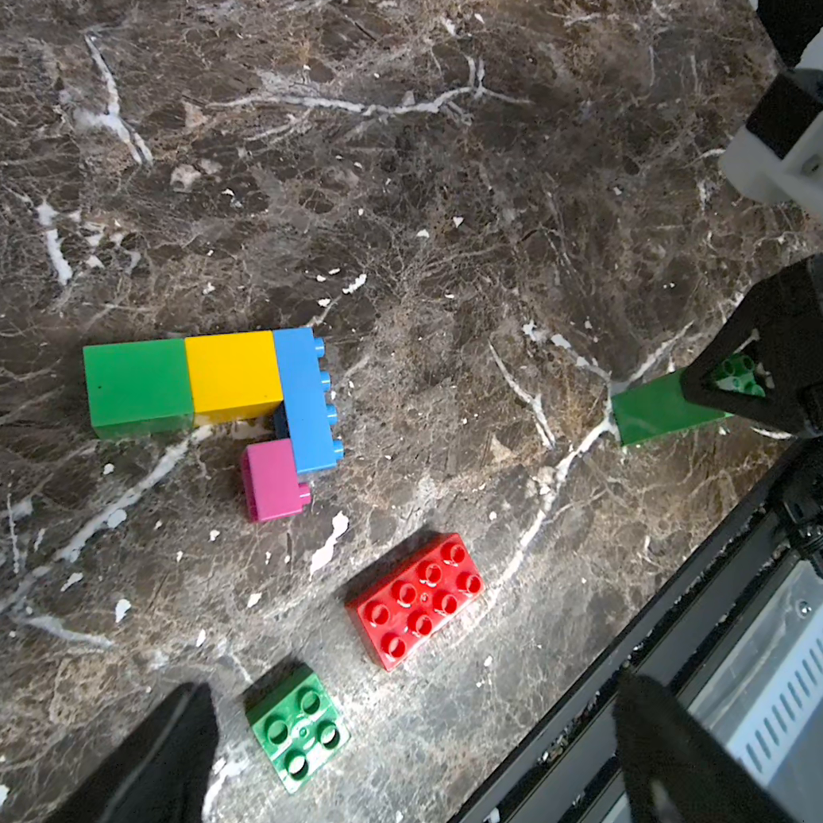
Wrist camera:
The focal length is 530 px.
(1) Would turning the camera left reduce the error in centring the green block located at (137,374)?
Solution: yes
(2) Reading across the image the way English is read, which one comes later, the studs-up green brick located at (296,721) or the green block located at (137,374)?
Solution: the studs-up green brick
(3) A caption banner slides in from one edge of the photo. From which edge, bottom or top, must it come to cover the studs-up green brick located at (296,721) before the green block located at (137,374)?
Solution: bottom
